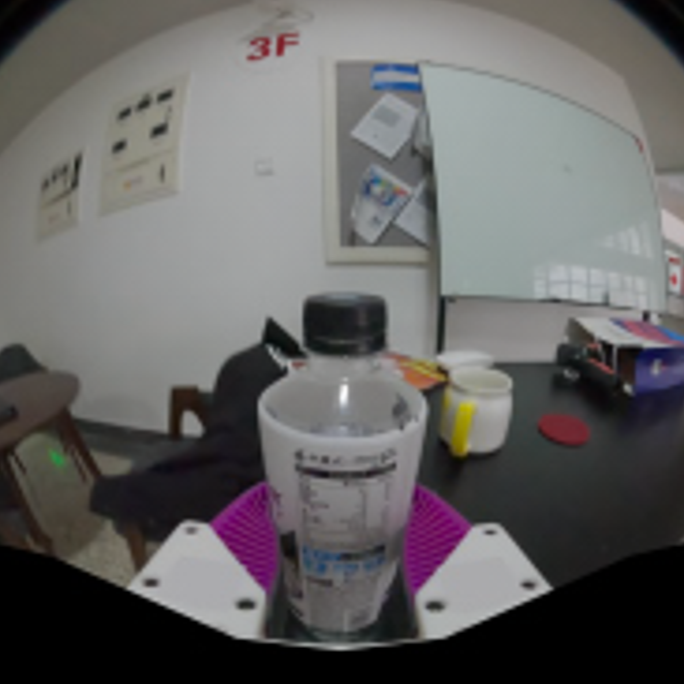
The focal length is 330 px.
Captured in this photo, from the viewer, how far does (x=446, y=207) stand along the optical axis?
892mm

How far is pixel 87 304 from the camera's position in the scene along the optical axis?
1.449 meters

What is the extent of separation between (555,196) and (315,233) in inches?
37.92

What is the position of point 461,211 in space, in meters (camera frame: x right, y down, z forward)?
(0.362, -0.400, 0.891)

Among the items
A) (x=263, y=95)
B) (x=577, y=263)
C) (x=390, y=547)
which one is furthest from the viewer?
(x=263, y=95)

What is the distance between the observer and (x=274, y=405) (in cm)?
10.2

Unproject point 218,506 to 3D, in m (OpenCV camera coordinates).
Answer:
(-0.227, 0.300, 0.515)

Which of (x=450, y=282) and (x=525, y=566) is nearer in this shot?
(x=525, y=566)

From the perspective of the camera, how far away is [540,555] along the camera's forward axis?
18.8 centimetres

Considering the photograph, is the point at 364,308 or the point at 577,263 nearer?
the point at 364,308

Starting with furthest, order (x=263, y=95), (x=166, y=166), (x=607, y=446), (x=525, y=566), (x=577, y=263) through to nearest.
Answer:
(x=166, y=166) → (x=263, y=95) → (x=577, y=263) → (x=607, y=446) → (x=525, y=566)

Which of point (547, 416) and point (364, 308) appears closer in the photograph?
point (364, 308)

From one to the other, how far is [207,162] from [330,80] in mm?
683

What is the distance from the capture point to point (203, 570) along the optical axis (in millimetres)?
71

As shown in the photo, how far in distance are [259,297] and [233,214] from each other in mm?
393

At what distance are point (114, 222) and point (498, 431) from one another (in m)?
1.861

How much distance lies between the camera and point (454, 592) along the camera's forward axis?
0.064m

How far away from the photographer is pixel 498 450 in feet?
1.155

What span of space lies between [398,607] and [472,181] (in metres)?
1.053

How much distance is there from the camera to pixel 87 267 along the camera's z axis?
1.394 metres

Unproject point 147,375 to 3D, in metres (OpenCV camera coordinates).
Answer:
(-1.045, 0.172, 1.530)

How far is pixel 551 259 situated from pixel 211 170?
1.432m

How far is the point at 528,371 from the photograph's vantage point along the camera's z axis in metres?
0.613
